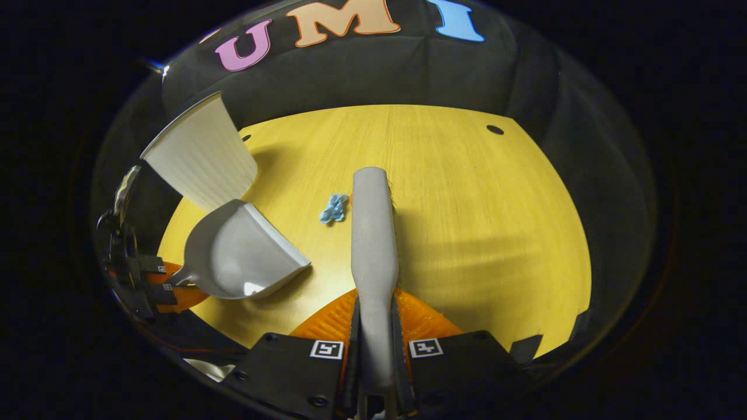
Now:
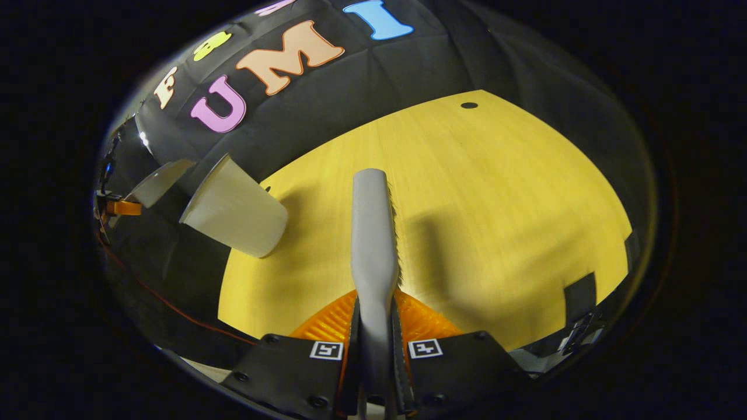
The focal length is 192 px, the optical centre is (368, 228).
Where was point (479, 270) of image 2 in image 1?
hidden
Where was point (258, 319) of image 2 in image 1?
hidden
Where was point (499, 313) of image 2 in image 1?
hidden
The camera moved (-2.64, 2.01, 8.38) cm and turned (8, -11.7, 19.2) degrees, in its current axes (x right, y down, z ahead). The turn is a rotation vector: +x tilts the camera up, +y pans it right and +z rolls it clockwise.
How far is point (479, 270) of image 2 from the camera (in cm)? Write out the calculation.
Match in image 1: hidden, so can't triangulate
Depth ≈ 21.4 cm
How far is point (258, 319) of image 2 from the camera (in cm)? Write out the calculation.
Match in image 1: hidden, so can't triangulate
Depth ≈ 32.8 cm
